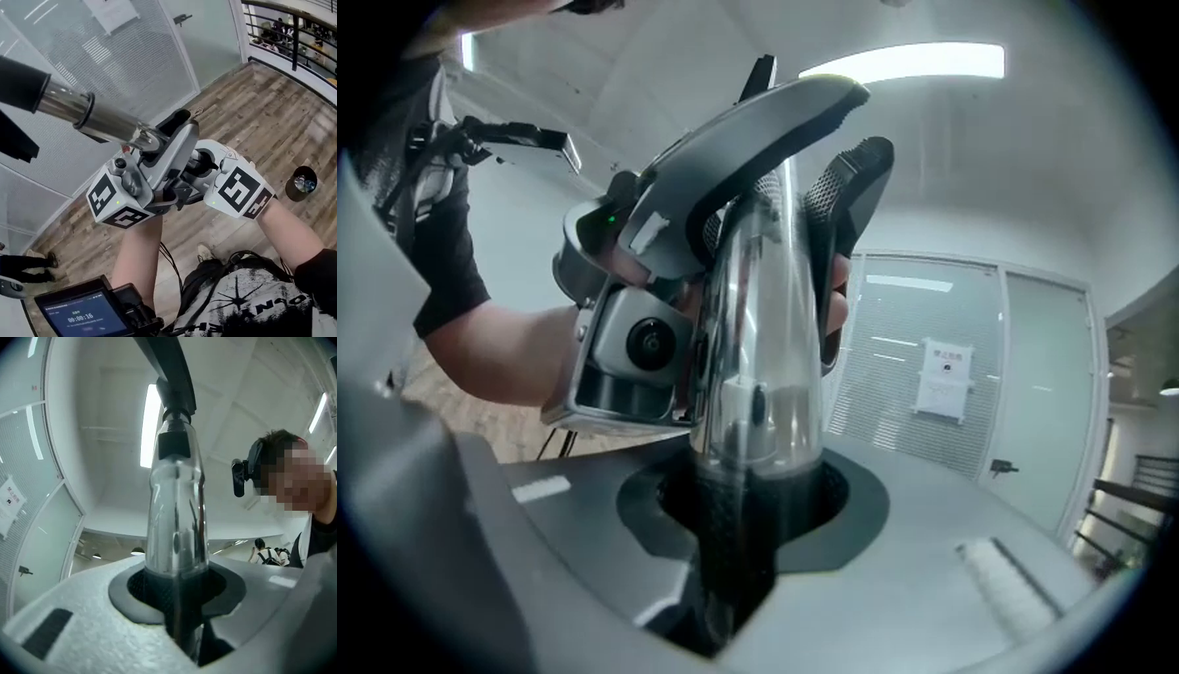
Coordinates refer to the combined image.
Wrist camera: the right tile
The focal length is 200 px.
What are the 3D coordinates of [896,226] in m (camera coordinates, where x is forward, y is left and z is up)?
(1.349, -1.149, 0.865)

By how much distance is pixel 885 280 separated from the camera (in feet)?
4.279

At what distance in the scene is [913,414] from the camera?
988mm

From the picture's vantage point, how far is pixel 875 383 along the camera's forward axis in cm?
116.6

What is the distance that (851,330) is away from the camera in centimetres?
134.4

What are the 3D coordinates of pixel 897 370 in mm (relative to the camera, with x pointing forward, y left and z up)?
(1115, -896, -255)

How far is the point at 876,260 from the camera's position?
1376 mm

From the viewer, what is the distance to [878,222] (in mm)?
1448

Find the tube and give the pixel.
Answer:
(751, 368)

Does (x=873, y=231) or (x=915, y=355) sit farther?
(x=873, y=231)

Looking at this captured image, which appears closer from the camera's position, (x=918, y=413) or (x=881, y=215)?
(x=918, y=413)

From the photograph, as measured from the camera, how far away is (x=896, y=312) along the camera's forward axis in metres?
1.216

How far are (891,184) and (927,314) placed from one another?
54.40 inches

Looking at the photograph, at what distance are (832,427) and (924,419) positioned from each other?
0.593 meters

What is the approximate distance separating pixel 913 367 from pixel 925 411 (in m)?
0.289

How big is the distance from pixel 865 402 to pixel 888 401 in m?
0.152

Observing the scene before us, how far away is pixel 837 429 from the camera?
1202mm
